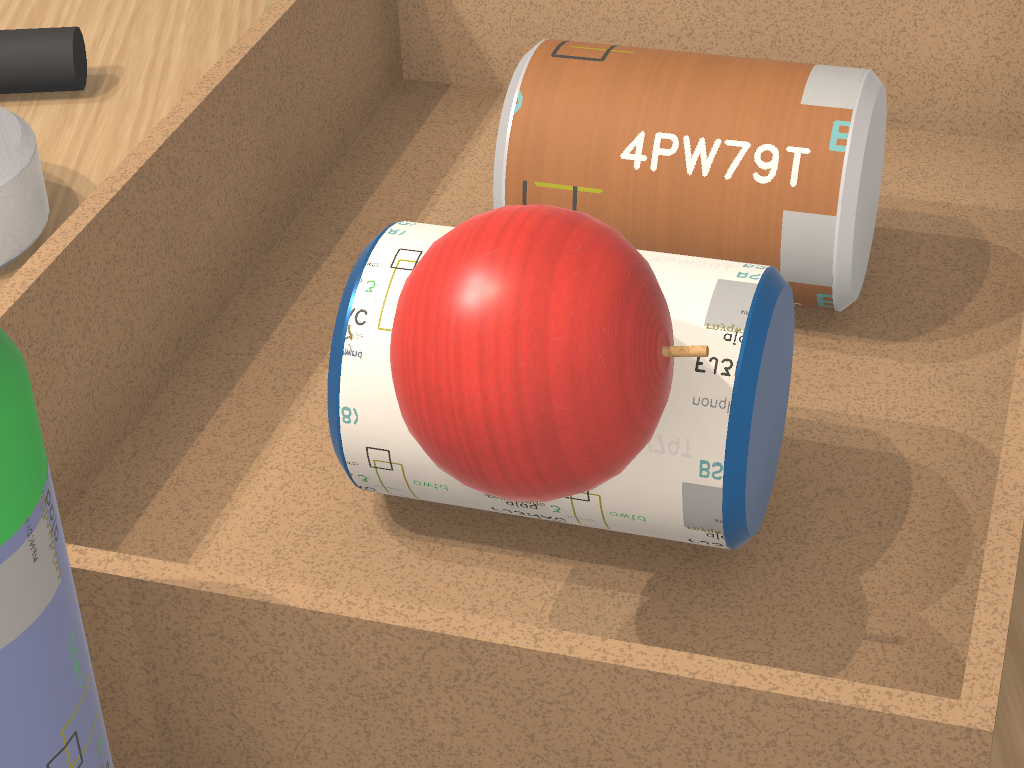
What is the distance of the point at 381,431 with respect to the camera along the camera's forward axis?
504 mm

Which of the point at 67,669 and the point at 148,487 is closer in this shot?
the point at 67,669

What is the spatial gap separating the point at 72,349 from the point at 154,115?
0.24 metres

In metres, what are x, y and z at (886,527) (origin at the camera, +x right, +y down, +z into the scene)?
(0.100, 0.038, 0.528)

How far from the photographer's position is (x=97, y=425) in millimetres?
555

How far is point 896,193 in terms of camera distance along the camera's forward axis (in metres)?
0.68

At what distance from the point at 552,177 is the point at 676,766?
241 millimetres

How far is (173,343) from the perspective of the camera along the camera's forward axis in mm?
596

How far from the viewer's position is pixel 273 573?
522 millimetres

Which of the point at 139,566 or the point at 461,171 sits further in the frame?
the point at 461,171

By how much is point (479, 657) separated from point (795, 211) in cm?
22.5

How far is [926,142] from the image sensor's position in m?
0.70

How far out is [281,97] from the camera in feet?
2.13

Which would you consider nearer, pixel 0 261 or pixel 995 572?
pixel 995 572

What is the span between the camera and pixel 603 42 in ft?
2.39

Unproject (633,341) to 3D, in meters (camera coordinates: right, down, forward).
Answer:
(0.026, -0.009, 0.429)

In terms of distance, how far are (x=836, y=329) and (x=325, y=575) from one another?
0.18 meters

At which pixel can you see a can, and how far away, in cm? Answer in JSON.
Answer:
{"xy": [703, 156], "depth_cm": 57.7}
